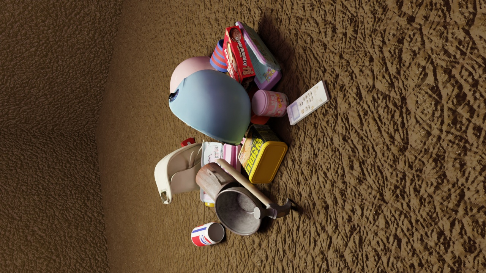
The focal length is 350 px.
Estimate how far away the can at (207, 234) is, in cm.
118.5
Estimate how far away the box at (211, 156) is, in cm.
112.4
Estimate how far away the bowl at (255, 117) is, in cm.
99.9
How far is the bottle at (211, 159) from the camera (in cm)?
117.9
